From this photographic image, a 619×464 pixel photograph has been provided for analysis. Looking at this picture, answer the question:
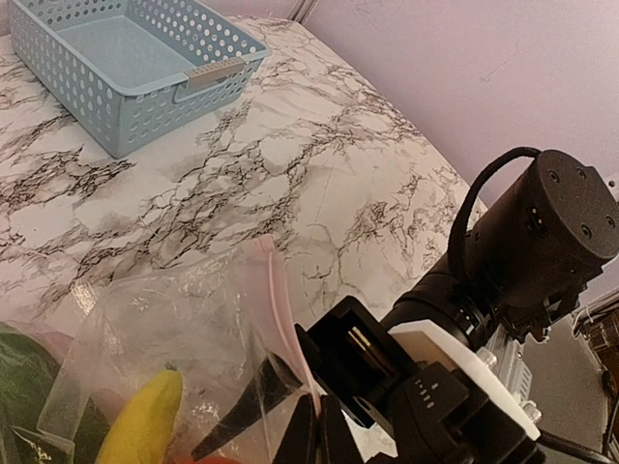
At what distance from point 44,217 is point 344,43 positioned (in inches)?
28.31

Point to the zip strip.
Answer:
(276, 291)

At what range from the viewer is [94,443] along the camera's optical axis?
0.445 feet

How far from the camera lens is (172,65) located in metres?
0.36

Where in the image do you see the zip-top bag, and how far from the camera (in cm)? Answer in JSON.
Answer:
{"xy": [165, 320], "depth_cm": 21.5}

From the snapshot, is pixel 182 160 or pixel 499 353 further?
pixel 499 353

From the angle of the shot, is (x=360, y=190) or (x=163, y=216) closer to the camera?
(x=163, y=216)

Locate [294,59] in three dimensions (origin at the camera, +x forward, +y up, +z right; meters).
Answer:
(0.542, 0.331, -0.039)

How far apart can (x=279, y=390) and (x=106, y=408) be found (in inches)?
5.24

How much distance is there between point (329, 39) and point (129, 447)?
83.3 cm

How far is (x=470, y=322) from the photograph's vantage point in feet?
0.50

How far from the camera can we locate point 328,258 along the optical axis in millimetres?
321

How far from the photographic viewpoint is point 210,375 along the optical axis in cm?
20.8

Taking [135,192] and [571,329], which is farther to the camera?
[571,329]

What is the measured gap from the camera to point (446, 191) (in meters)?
0.55

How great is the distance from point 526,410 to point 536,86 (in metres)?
0.66

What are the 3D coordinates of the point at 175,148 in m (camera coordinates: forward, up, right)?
(0.297, 0.090, -0.140)

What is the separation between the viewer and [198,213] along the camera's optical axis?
274mm

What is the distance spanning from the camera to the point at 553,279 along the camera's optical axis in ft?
0.37
